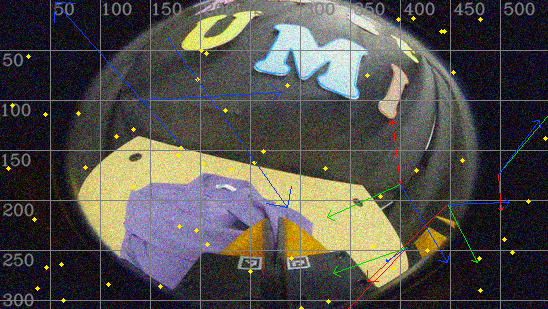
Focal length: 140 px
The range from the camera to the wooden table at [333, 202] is 443 millimetres.
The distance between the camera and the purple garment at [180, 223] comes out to 202 millimetres.
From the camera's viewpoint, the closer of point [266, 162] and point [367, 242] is point [367, 242].
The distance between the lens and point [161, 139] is 487 millimetres.
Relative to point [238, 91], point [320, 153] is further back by 117 millimetres.
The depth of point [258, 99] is 418 millimetres.
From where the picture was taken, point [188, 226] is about 202 millimetres away.
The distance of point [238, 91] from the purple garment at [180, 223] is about 464 millimetres.
